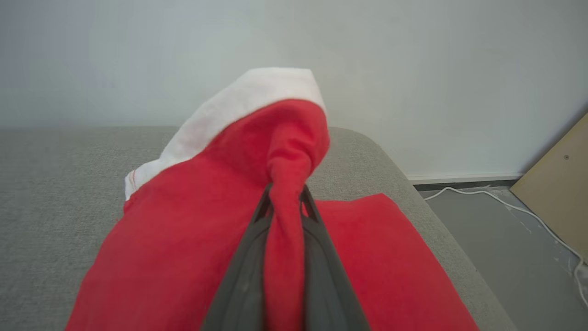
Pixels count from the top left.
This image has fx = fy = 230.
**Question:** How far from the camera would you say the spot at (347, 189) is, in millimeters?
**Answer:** 236

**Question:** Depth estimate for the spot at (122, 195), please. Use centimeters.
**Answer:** 17.4

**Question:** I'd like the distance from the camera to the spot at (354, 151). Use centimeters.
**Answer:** 30.0

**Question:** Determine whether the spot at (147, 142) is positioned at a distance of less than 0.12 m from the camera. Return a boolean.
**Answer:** false

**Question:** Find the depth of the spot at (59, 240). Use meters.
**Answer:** 0.137

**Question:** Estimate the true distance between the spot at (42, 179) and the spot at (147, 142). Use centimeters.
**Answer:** 8.1

